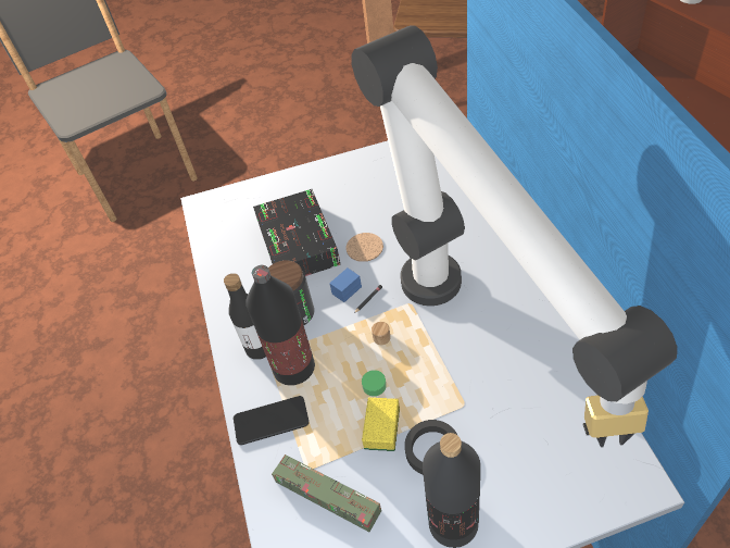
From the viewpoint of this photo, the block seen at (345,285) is 5.1 feet away.
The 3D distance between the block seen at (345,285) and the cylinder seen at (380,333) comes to 0.5 feet.
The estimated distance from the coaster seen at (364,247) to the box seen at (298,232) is 0.5 feet.
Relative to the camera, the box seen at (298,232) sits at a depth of 5.4 feet.
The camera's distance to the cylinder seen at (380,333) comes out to 4.8 feet.
